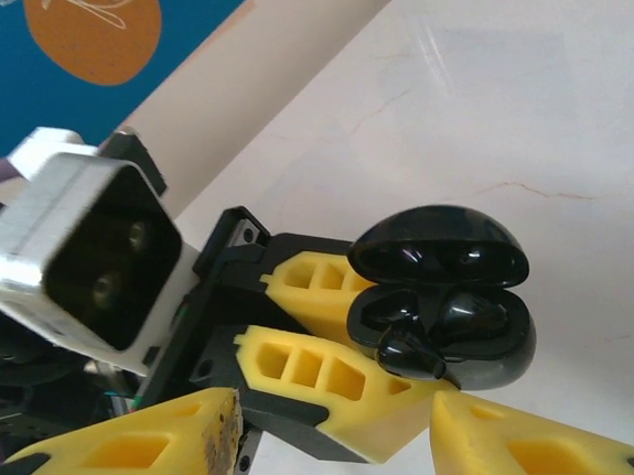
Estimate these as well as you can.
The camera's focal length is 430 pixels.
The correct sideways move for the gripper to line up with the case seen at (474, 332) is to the right.
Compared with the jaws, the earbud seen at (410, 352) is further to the right in the image.
